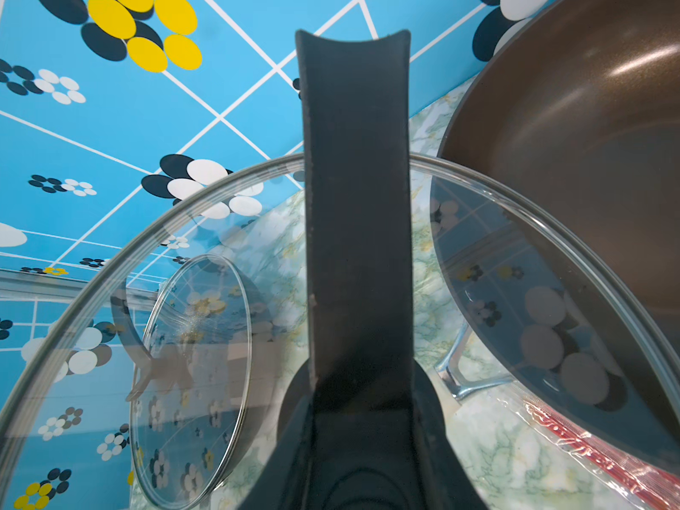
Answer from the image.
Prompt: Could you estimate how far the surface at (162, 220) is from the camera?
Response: 133 millimeters

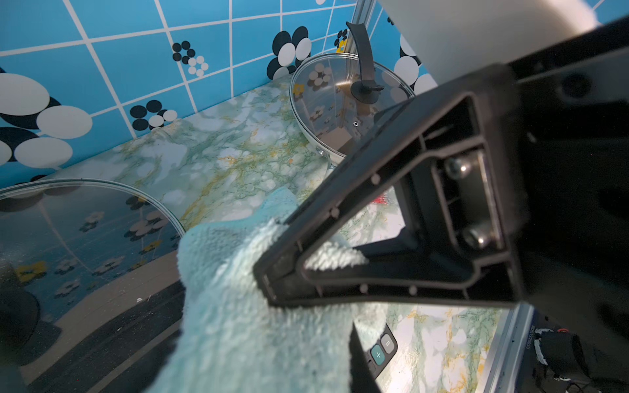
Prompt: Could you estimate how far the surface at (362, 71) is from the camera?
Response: 435 millimeters

